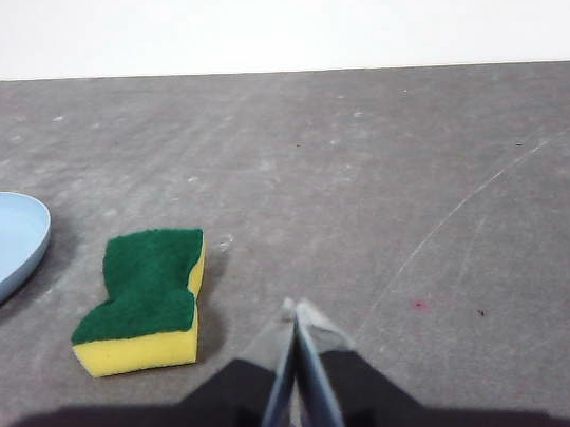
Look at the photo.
[request] Tell me the distance from the viewpoint to the sponge at (148, 299). In cm, please. Number only.
[reply] 27.8
[request] Is the camera closer to the faint curved scratch at (456, 209) than to pixel (80, 65)?
[reply] yep
[request] Checking: how far is pixel (195, 402) from my camera right now (cm)? Number only.
[reply] 7.9
